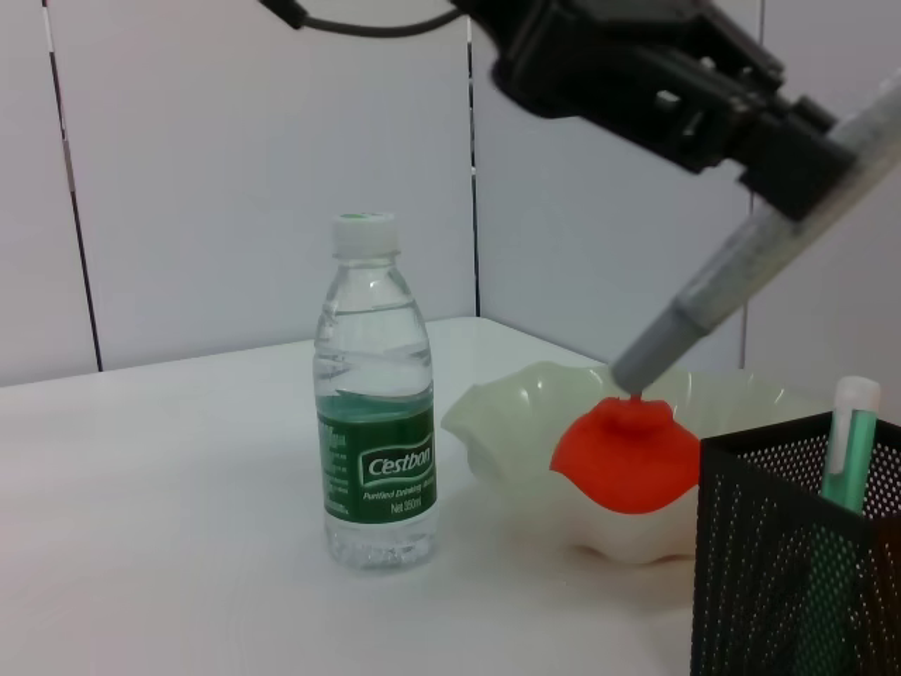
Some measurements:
Q1. real length of the bottle at (373, 355)?
Options: 17.5 cm | 10.0 cm
A1. 17.5 cm

Q2. How much jaw opening does the bottle at (373, 355) require?
Options: 2.9 cm | 1.5 cm | 5.7 cm | 11.1 cm
A2. 5.7 cm

